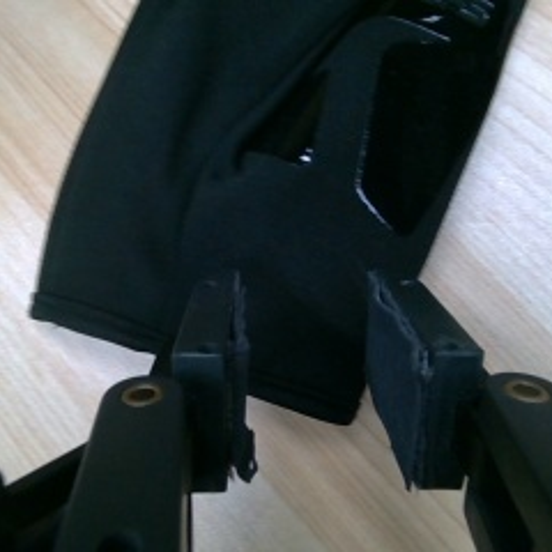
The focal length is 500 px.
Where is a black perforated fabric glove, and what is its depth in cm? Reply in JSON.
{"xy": [284, 125], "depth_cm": 12.6}
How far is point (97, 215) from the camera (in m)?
0.130
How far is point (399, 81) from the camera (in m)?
0.124
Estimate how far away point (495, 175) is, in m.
0.129
